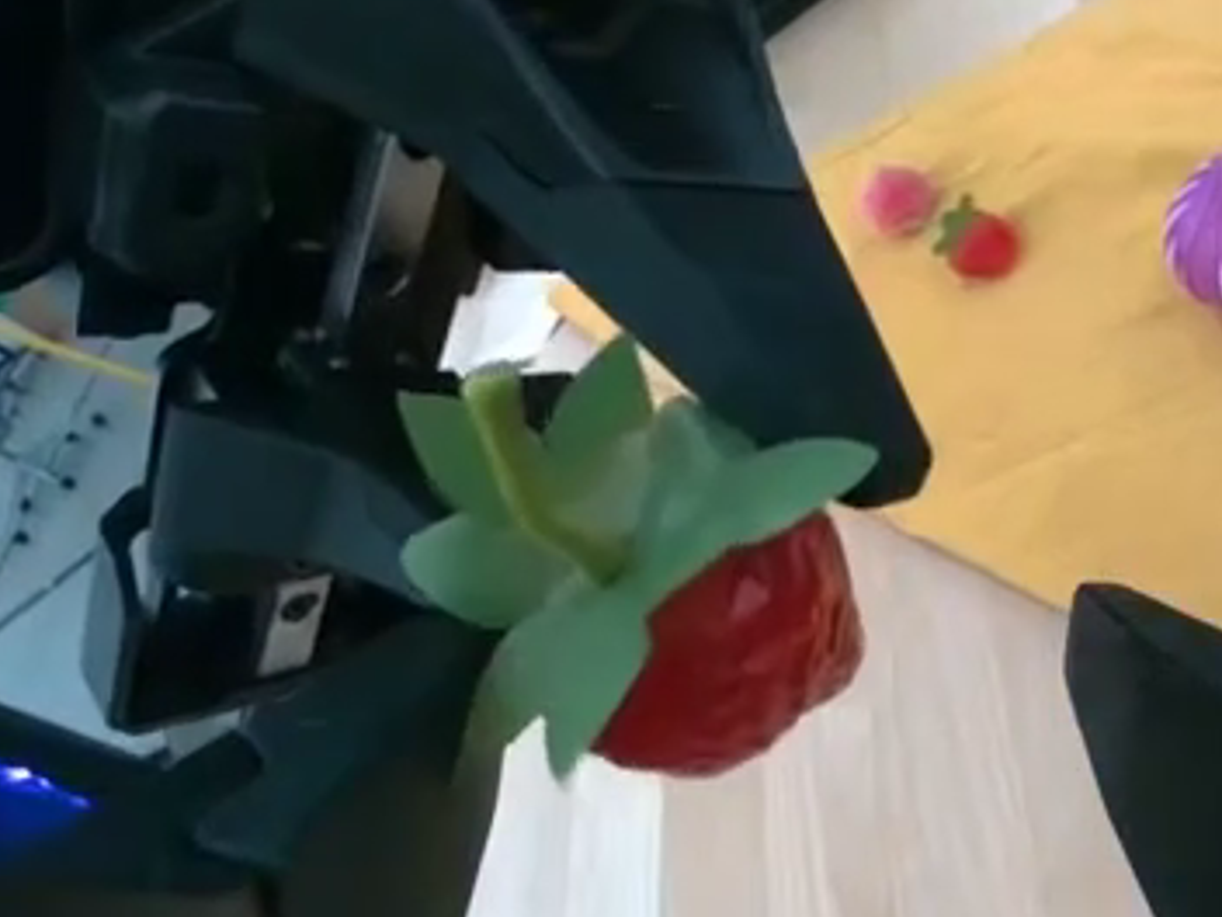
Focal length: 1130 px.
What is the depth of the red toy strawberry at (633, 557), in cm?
9.6
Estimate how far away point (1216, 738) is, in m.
0.082
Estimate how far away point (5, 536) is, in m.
4.543
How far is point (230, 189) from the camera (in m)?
0.130
